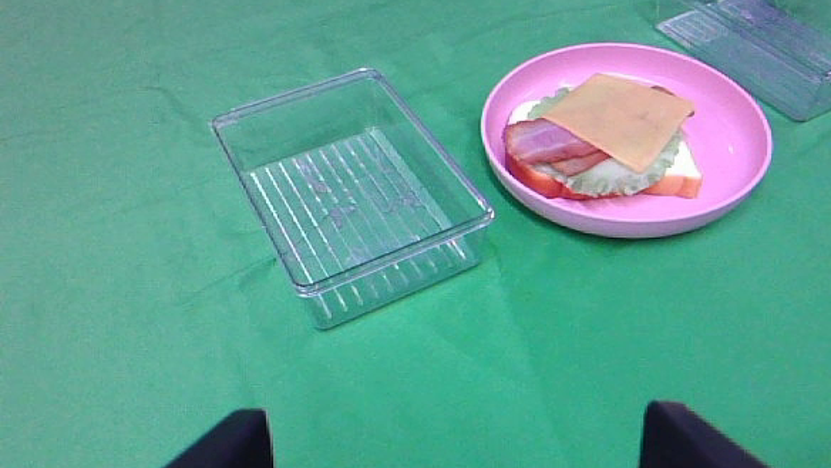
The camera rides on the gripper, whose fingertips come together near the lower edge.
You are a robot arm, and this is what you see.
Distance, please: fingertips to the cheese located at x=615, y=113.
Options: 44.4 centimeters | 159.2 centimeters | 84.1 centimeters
44.4 centimeters
